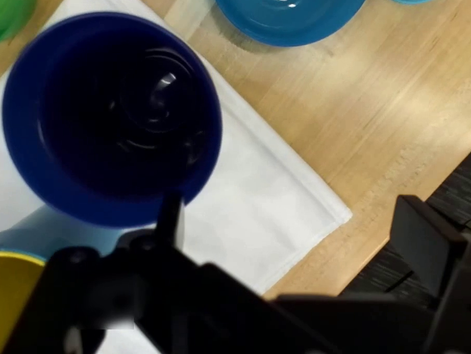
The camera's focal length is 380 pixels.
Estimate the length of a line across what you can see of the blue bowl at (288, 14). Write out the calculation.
True span ≈ 9.6 cm
Edges: (222, 12), (356, 12)
Span in the image = 356 − 222 = 134 px
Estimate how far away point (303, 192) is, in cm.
35.1
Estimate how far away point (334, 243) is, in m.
0.371
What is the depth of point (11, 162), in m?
0.337
